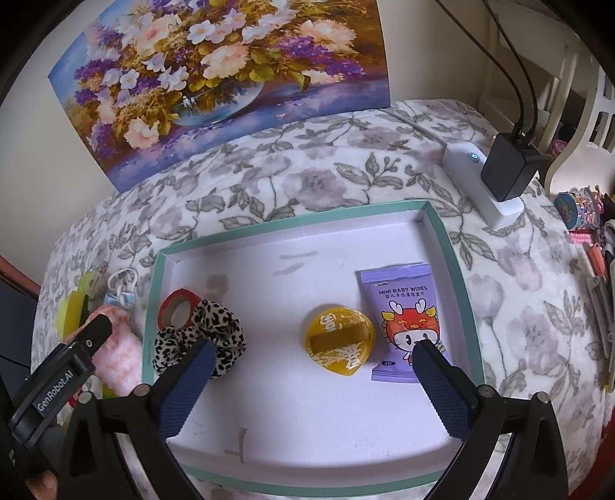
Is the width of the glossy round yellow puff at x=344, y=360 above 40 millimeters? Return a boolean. true
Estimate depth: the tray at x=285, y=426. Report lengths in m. 0.163
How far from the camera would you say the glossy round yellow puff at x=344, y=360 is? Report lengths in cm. 16.2
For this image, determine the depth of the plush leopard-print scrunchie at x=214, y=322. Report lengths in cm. 17.5
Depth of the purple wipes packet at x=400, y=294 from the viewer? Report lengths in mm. 175
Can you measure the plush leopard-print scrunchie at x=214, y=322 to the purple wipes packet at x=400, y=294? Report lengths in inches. 5.8
